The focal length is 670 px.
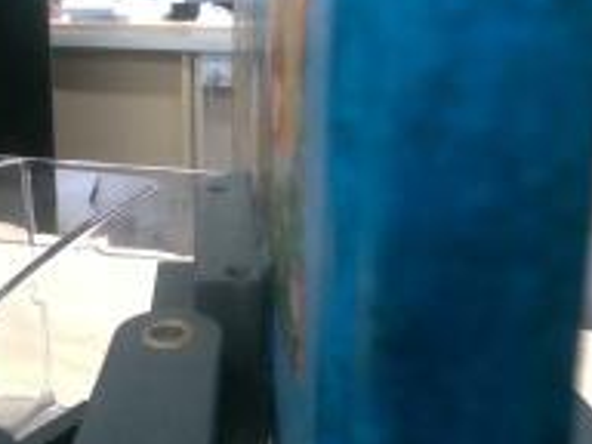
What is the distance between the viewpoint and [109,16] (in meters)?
1.749

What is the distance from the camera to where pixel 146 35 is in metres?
1.602

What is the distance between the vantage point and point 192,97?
1.617 metres

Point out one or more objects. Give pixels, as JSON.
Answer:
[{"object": "book", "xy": [445, 168]}]

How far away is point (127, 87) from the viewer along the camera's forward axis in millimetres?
1672

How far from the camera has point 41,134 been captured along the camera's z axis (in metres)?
1.499

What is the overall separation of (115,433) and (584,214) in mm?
42

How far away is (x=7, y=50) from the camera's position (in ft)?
4.559

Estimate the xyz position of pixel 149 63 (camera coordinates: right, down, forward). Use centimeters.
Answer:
(-36.7, -39.7, 162.9)

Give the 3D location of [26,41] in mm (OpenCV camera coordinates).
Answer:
(-603, -403, 1420)

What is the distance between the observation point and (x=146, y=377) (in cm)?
6.6

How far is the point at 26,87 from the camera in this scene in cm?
144.4
